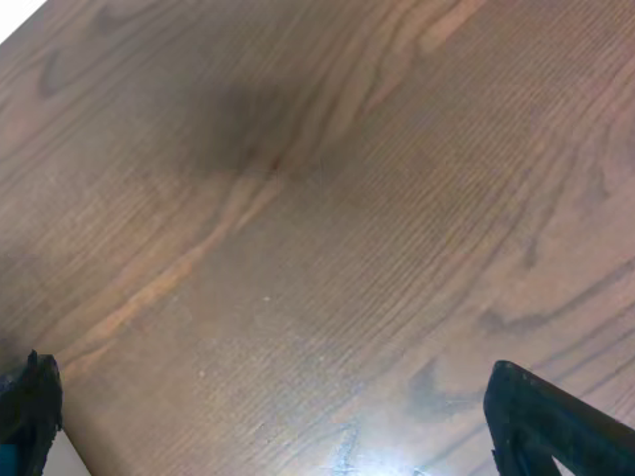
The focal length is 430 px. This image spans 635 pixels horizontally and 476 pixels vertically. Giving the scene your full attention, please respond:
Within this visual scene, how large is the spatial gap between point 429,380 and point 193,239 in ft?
0.73

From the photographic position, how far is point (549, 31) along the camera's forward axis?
1.223 ft

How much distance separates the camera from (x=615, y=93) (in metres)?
0.36

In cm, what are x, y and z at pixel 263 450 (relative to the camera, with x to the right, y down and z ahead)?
(-4.2, 16.5, 33.1)

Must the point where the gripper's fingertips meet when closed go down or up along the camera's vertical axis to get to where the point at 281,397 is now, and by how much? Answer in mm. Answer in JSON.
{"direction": "down", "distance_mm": 91}

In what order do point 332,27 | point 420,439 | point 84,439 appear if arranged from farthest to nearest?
point 332,27, point 84,439, point 420,439

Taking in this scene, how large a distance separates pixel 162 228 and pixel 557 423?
351 mm

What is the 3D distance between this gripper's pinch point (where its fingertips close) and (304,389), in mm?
257

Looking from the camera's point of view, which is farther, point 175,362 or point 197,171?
point 197,171

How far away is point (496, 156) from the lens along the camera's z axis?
0.36 metres

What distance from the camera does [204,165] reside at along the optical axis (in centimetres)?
38.2

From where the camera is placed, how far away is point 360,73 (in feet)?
1.26

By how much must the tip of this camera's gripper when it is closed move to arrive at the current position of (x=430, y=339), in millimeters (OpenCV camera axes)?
(95, 42, 241)

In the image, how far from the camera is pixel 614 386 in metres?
0.32

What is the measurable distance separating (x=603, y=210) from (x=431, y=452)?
8.66 inches

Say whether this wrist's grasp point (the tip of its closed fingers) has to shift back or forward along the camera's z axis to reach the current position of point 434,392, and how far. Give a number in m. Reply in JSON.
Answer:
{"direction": "forward", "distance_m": 0.234}

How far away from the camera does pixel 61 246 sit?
0.38 m

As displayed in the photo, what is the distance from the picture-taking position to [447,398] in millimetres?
327

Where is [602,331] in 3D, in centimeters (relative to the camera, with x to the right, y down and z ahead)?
(20.1, 6.6, 32.6)

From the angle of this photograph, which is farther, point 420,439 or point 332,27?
point 332,27

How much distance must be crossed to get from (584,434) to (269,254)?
30.1 centimetres

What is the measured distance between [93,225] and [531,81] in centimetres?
40.0

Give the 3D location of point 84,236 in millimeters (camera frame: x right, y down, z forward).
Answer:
(-219, -2, 381)

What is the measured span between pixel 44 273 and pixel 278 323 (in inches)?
9.03

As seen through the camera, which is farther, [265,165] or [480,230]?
[265,165]

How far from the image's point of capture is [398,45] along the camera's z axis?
0.38 m

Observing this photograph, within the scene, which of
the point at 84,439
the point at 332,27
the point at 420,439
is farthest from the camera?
the point at 332,27
